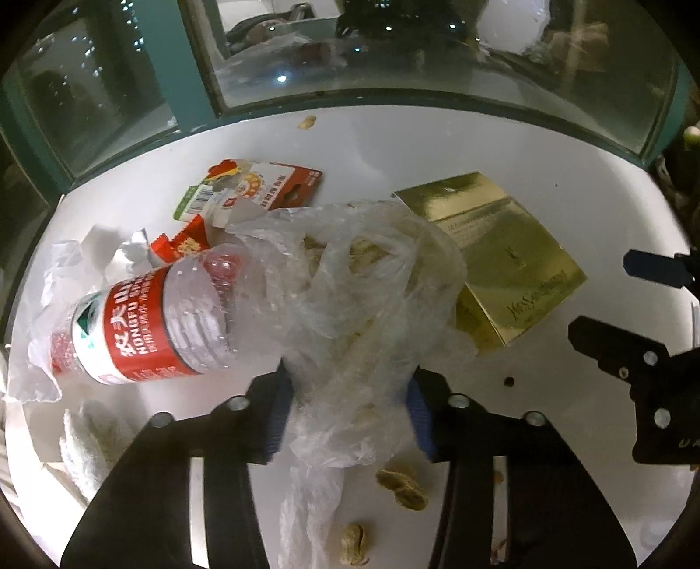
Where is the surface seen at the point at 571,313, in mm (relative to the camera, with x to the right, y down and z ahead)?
(154, 19, 137)

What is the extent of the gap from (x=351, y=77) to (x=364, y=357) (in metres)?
0.339

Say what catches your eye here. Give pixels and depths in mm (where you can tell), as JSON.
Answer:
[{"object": "crumpled clear plastic bag", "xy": [350, 307]}, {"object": "white windowsill", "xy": [394, 145], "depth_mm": 234}, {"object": "gold box", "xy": [503, 258], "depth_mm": 123}, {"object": "small red wrapper", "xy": [184, 241], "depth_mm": 157}, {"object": "red label", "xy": [145, 324], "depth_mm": 92}]

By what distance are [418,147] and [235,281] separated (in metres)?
0.216

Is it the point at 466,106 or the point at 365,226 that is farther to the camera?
the point at 466,106

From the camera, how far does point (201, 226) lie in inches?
6.69

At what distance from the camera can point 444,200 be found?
148 millimetres

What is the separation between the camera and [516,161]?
21.7cm

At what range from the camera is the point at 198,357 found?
9.8 cm

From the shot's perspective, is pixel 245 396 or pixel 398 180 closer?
pixel 245 396

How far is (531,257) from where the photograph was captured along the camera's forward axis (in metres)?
0.122

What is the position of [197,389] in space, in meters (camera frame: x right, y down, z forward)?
(-0.090, 0.063, 0.134)

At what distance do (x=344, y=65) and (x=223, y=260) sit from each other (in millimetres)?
305

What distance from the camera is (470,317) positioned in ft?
0.405

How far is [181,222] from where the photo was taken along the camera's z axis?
210 mm

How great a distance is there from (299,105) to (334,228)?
0.915ft

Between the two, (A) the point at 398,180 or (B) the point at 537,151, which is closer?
(A) the point at 398,180

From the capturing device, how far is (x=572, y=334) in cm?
8.8
